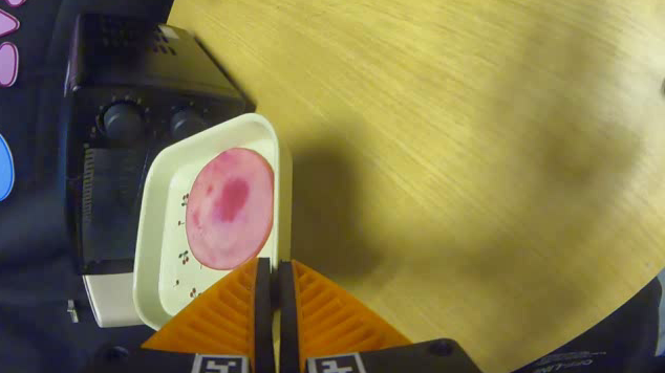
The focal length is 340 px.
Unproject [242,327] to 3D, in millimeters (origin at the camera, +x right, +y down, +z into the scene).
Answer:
(-26, 53, 99)

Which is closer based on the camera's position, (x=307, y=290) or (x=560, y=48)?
(x=307, y=290)

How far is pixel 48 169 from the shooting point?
699mm

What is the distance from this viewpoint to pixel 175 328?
0.093 meters

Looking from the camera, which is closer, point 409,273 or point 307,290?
point 307,290

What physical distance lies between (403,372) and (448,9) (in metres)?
0.241

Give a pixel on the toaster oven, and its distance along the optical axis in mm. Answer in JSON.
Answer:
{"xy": [136, 147], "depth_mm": 284}

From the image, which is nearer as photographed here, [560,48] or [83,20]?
[560,48]

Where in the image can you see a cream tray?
(164,262)

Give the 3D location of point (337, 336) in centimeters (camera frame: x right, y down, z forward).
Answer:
(0.4, 5.4, 9.9)

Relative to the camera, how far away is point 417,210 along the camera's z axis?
25.1 centimetres

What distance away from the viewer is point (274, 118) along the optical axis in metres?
0.348

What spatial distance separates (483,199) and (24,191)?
3.468ft

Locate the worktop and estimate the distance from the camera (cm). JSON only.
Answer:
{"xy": [483, 51], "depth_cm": 19.5}

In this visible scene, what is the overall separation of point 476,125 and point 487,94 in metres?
0.024

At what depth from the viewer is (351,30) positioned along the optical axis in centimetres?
26.5

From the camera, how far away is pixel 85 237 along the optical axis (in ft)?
1.101

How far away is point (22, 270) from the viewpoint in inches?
27.08

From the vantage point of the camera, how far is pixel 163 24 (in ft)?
1.344

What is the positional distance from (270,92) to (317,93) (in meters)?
0.073
